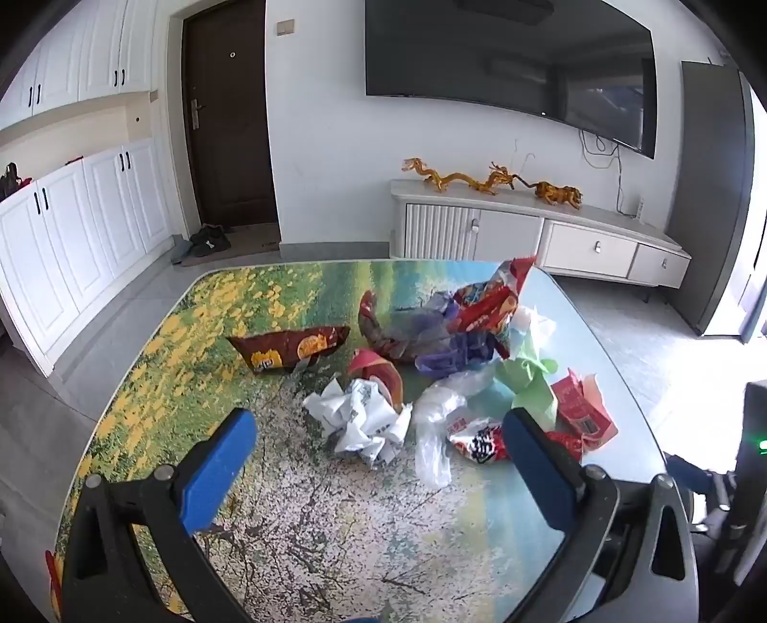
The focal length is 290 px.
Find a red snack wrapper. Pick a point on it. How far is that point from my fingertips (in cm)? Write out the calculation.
Where the fingertips would meet: at (378, 399), depth ≈ 13.1 cm
Red snack wrapper: at (281, 349), depth ≈ 24.2 cm
Ahead = object depth − fingertip depth = 24.2 − 13.1 = 11.1 cm
Right of the fingertips ≈ -8.4 cm
Down from the fingertips ≈ -1.2 cm
Straight-line distance = √(ahead² + right² + down²) = √(11.1² + (-8.4)² + (-1.2)²) = 14.0 cm
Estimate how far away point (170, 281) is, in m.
1.453
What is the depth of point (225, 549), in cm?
13.5
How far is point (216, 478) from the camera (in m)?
0.069
